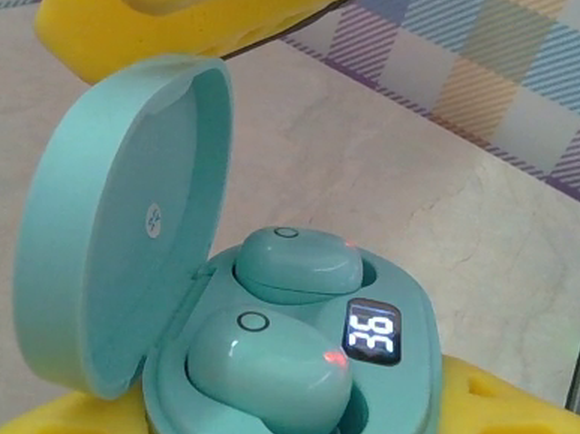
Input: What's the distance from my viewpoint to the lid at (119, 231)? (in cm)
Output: 7.2 cm
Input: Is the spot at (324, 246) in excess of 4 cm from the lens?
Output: yep
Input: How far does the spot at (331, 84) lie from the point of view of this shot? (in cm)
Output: 75.9 cm
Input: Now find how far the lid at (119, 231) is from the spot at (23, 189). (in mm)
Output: 429 mm
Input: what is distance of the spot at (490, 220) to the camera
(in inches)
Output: 24.0 in
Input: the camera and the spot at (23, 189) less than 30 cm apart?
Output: nope
